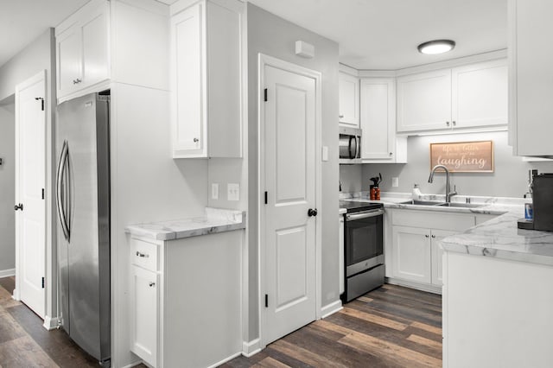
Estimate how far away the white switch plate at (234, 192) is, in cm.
274.2
